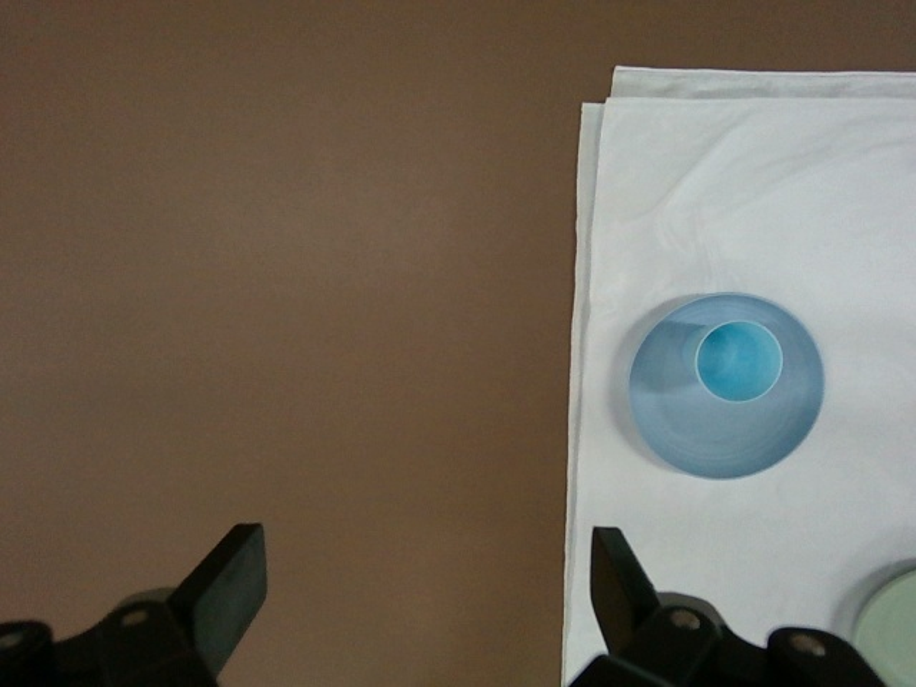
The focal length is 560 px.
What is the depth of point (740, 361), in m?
0.565
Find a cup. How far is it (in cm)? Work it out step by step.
Location: (739, 361)
Edges: (734, 321), (734, 401)
Size in pixels = 401 - 321 = 80 px
Physical size ≈ 8.2 cm
Distance from the camera = focal length × physical size / size in pixels = 560 × 8.2 / 80 = 57.4 cm
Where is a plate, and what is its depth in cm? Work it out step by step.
Location: (687, 415)
Edges: (629, 386), (823, 386)
Size in pixels = 823 - 629 = 194 px
Physical size ≈ 19.5 cm
Distance from the camera = focal length × physical size / size in pixels = 560 × 19.5 / 194 = 56.3 cm
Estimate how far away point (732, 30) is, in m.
0.543
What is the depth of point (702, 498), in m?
0.609
